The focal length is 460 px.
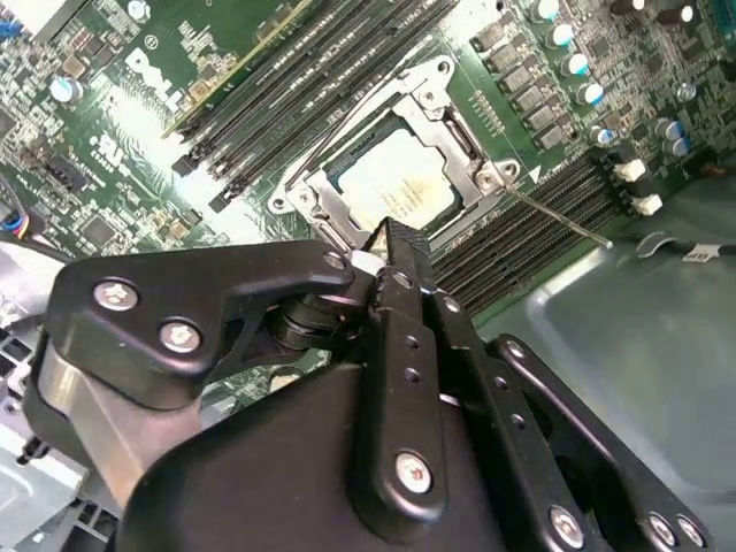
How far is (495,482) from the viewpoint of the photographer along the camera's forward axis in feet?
0.25

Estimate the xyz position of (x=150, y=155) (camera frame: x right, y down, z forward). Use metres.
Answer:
(-0.097, -0.052, 0.202)

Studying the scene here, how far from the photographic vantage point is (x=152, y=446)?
0.214ft

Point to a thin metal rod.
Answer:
[564, 222]

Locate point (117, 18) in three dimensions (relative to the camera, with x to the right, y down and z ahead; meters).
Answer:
(-0.099, -0.101, 0.180)

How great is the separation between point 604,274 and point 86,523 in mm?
277

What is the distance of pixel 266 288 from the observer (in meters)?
0.10

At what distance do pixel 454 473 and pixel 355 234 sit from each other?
150mm

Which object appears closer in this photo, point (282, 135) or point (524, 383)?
point (524, 383)

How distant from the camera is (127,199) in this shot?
0.689ft

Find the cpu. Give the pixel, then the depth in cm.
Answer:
[397, 190], 20.8 cm

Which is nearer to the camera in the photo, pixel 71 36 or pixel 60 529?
pixel 71 36

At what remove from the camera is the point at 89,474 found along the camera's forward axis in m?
0.18

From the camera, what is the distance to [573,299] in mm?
226

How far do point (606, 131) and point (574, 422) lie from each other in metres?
0.15

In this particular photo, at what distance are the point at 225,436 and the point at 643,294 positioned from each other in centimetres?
19.7

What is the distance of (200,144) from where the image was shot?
196 millimetres

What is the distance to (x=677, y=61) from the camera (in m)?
0.20
